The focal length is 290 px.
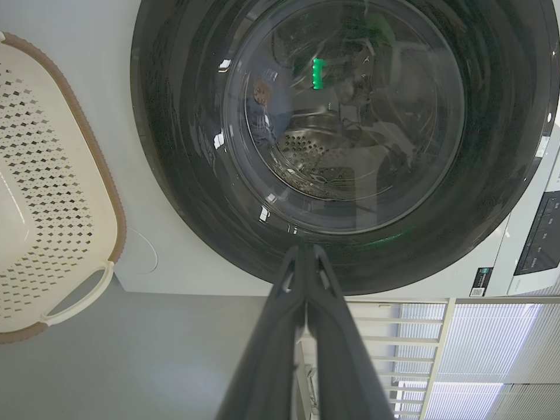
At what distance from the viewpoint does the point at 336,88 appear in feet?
1.16

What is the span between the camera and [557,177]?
0.31 meters

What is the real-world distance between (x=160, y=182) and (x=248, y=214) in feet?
0.39

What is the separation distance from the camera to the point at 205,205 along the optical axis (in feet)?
1.27

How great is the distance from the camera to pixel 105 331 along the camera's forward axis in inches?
22.21

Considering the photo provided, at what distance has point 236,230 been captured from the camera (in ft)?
1.32

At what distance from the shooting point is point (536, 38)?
227mm

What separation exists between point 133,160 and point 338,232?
307 mm

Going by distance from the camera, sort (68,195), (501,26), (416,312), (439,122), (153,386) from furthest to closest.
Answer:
1. (416,312)
2. (153,386)
3. (68,195)
4. (439,122)
5. (501,26)

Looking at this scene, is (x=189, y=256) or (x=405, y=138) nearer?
(x=405, y=138)

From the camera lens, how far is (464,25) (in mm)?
252

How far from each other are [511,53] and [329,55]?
0.636ft

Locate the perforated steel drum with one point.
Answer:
(314, 157)

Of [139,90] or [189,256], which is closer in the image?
[139,90]

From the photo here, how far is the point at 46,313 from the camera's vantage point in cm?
32.8

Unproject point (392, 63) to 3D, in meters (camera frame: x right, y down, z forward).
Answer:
(0.133, -0.174, 0.317)

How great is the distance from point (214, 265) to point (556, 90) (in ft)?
1.67

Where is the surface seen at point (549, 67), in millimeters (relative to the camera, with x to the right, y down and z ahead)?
(260, -139, 232)
